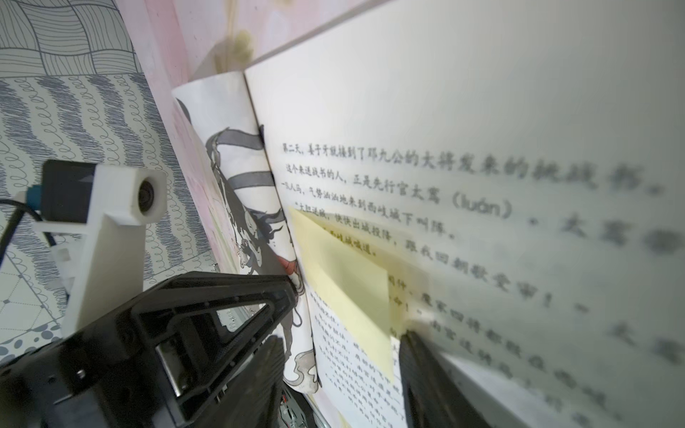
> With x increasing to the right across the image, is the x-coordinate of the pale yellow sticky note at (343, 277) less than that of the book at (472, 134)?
yes
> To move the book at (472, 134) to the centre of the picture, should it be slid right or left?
left
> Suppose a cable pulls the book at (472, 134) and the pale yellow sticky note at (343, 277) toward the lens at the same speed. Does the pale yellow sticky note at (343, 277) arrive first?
no
